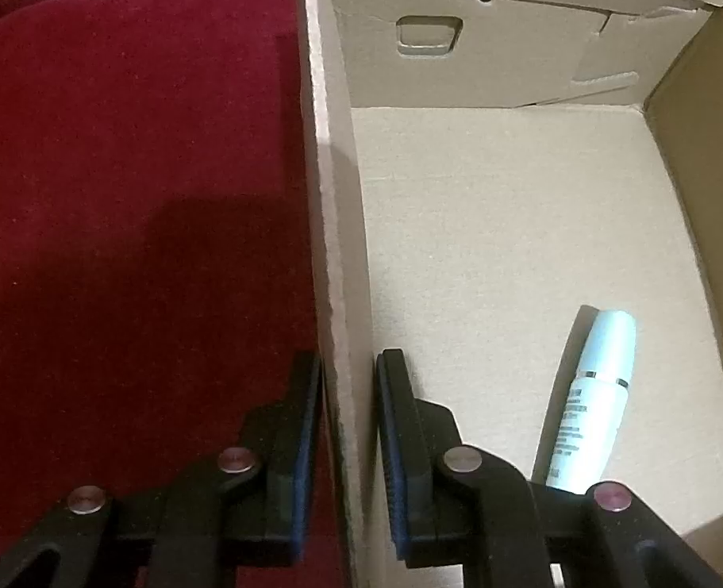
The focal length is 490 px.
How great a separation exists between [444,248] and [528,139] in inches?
3.26

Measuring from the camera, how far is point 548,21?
18.9 centimetres

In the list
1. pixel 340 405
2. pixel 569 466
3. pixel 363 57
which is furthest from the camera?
pixel 363 57

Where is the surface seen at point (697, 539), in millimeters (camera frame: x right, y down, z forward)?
(169, 130, 182)

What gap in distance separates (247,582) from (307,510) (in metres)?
0.120

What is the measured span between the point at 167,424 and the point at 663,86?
31.7 cm

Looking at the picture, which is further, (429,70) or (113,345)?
(429,70)

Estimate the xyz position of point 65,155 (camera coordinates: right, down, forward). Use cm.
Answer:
(-16.3, -7.2, 22.5)

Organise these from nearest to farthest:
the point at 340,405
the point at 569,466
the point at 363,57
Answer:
1. the point at 340,405
2. the point at 569,466
3. the point at 363,57

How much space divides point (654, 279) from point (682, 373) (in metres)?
0.051

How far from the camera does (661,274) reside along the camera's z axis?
0.224 metres

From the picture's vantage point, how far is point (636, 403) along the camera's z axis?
0.204 meters

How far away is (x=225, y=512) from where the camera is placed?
2.82 inches

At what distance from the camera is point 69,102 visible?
23.9cm

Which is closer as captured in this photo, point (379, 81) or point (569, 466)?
point (569, 466)

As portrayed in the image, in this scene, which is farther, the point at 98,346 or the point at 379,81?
the point at 379,81

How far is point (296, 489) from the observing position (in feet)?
0.250

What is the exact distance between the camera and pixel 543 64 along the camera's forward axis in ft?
0.712

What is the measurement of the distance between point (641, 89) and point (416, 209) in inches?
6.48

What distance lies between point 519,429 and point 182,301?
0.508 feet

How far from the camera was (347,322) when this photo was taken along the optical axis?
0.095 m

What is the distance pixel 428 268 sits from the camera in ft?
0.711

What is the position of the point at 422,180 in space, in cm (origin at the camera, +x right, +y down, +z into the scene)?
(3.0, -5.4, 23.0)
